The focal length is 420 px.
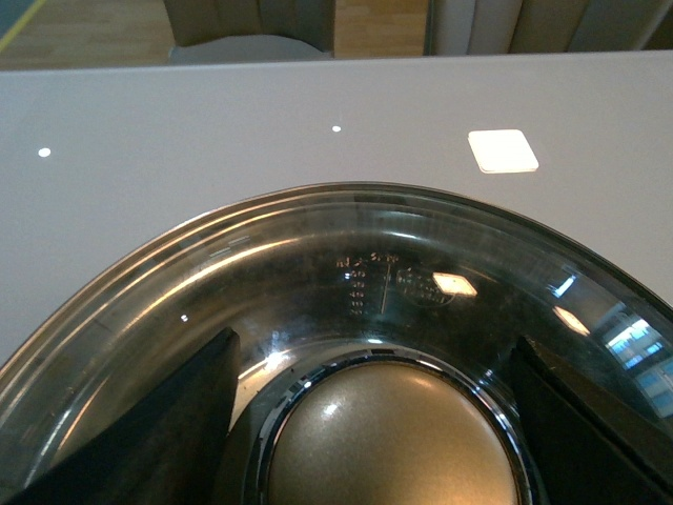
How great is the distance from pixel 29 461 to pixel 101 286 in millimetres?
57

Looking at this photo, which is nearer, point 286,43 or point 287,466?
point 287,466

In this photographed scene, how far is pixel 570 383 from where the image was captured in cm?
7.8

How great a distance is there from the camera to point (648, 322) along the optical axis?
0.143m

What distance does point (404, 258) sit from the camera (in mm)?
178

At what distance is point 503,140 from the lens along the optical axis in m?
0.430

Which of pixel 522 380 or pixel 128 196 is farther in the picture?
pixel 128 196

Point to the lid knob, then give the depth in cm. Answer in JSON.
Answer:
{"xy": [395, 441], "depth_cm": 7.8}

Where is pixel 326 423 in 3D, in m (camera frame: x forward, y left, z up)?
(0.079, 0.002, -0.031)

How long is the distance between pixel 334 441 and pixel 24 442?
0.110 m

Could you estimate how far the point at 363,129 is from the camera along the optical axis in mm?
441

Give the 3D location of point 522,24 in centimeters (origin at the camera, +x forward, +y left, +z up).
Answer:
(89.5, -40.1, 50.3)

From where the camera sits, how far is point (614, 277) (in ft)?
0.507

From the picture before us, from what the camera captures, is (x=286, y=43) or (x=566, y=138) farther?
(x=286, y=43)

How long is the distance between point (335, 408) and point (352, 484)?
0.013m

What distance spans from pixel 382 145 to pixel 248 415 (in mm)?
378

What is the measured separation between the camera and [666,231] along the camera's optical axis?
35.5 centimetres

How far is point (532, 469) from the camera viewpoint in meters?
0.079
